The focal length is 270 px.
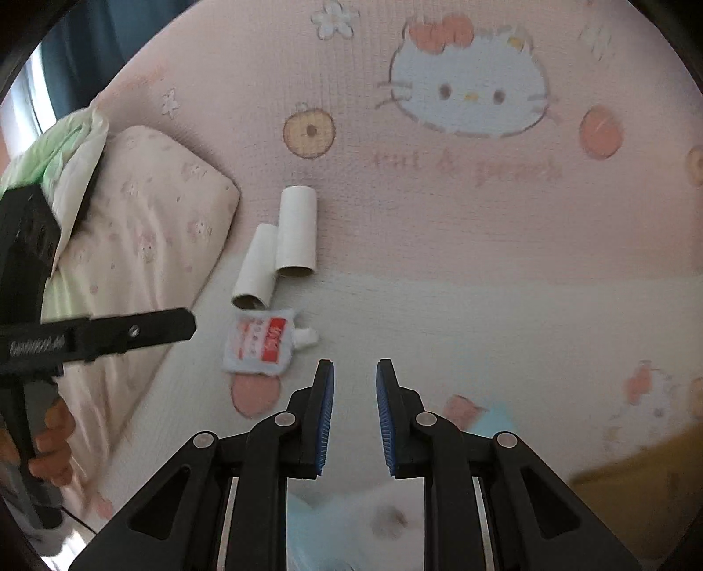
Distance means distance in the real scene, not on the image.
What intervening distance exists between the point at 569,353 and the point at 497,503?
0.847 feet

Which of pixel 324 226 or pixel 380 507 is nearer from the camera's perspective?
pixel 380 507

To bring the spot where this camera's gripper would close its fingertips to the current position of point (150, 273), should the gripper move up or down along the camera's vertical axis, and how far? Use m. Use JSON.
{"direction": "up", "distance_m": 0.064}

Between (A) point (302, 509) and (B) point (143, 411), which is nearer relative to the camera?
(A) point (302, 509)

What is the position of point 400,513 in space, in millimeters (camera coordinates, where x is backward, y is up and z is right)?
(-167, -183, 41)

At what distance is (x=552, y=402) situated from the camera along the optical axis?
0.191m

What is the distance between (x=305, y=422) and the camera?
0.257ft

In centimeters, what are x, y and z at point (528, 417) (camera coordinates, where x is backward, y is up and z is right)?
(-19.2, -11.5, 16.5)

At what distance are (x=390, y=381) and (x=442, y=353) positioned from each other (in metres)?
0.171

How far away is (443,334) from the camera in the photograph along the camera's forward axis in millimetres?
266

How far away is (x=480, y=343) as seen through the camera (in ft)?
0.822

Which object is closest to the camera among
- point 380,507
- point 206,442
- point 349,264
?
point 206,442

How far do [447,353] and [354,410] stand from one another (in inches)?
4.18

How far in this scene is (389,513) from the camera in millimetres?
168

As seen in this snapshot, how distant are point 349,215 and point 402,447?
0.309 metres

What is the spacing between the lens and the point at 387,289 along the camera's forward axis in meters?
0.311

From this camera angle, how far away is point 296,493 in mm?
190

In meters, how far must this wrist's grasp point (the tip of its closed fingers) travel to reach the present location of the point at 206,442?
0.080

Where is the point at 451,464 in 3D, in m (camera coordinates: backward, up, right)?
(-0.057, -0.045, 0.026)

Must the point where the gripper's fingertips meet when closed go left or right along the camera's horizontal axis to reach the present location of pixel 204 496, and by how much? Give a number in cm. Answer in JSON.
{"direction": "left", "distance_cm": 3.8}

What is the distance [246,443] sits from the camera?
0.218 feet

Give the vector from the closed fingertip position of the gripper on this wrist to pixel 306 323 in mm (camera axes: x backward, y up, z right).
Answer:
(-170, 2, -51)

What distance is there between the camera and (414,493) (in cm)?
17.7

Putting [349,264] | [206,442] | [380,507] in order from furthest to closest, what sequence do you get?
[349,264]
[380,507]
[206,442]

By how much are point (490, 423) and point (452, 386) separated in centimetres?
5.2

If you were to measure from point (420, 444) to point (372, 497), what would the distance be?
0.551 feet
